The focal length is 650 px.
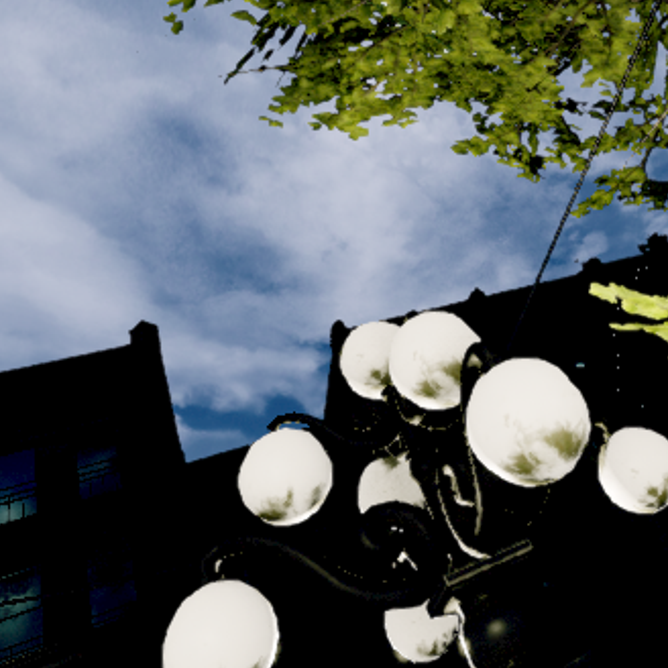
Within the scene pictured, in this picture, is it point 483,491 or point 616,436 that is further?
point 616,436

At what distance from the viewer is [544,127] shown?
448 cm

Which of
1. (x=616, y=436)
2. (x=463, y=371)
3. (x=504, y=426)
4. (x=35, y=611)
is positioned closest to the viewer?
(x=504, y=426)

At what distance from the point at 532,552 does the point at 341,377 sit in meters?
19.8

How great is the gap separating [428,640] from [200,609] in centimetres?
92

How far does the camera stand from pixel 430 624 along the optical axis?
220 centimetres

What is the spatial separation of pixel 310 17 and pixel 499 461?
10.6 ft

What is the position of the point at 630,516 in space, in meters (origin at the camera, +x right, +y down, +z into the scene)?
(8.43, 5.11, 18.21)

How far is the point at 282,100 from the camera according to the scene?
14.6 ft

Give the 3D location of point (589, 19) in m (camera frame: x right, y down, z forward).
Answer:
(1.53, -1.89, 3.52)

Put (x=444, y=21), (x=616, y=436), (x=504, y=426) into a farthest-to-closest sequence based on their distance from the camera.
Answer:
(x=444, y=21) > (x=616, y=436) > (x=504, y=426)

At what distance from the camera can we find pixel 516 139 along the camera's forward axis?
4.93m

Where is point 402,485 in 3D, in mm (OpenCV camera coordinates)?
(238, 482, 2202)

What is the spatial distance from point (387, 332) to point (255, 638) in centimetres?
90

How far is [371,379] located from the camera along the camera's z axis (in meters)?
2.07

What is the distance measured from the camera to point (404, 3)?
315cm

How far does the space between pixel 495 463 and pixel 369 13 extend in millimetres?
3207

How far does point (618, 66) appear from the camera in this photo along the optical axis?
3.54 m

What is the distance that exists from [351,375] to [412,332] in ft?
1.67

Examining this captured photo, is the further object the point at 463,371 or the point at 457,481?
the point at 457,481

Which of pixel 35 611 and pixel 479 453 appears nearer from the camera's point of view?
pixel 479 453

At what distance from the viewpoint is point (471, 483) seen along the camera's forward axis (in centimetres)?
165

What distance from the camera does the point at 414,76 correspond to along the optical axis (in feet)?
13.9
